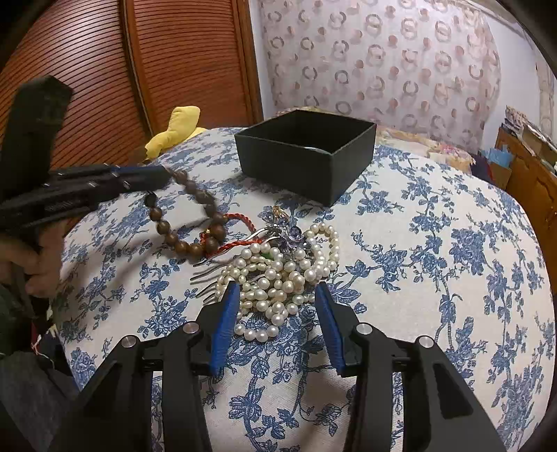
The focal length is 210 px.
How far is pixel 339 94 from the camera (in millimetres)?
1667

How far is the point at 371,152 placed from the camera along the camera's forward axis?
0.796ft

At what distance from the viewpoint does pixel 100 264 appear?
0.605ft

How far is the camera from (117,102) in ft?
1.796

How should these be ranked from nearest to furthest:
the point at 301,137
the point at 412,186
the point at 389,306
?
the point at 389,306 < the point at 412,186 < the point at 301,137

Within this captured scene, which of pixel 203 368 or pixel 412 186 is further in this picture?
pixel 412 186

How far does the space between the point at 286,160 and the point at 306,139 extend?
0.129 meters

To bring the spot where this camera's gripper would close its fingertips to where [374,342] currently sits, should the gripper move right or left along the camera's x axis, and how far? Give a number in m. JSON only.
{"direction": "right", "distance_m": 0.034}

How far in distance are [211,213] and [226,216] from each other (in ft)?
0.080

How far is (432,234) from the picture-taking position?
0.166 m

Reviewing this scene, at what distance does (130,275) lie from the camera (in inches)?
6.73

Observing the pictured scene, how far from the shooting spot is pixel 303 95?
6.028ft

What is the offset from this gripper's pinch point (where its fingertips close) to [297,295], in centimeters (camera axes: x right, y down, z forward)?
(1.2, 0.3, 0.6)

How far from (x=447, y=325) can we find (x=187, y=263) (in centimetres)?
21.5

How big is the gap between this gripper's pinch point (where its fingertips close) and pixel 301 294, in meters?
0.017

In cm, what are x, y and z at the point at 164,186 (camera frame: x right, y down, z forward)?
(-9.5, -4.1, 15.9)

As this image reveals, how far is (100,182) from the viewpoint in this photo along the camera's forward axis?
10.3cm

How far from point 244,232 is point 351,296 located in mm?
109

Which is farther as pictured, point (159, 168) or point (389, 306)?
point (159, 168)

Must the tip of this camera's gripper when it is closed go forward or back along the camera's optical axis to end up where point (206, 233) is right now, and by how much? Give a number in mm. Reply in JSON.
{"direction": "forward", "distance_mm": 56}

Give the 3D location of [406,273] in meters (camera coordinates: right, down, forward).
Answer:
(0.100, 0.030, 0.144)

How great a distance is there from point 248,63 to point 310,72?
3.032ft

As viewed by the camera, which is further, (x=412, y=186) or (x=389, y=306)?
(x=412, y=186)

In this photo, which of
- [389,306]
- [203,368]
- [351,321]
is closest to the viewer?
[203,368]

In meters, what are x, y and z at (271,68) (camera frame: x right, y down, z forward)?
(-0.061, -1.743, 1.747)

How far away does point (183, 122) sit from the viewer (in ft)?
1.921

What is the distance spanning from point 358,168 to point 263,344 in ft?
0.665
